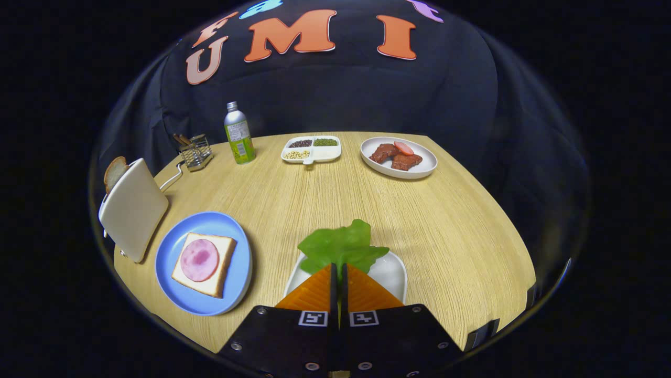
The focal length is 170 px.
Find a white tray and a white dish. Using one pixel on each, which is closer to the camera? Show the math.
White tray: at (322, 153), depth: about 44.2 cm
White dish: at (413, 174), depth: about 35.0 cm
Comparison: 35.0 < 44.2
Answer: white dish
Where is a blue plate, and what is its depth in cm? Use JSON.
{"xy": [210, 222], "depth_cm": 23.3}
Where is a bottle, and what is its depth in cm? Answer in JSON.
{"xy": [236, 126], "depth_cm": 34.6}
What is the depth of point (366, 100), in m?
0.573
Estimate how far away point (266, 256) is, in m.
0.217
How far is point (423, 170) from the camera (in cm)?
39.6
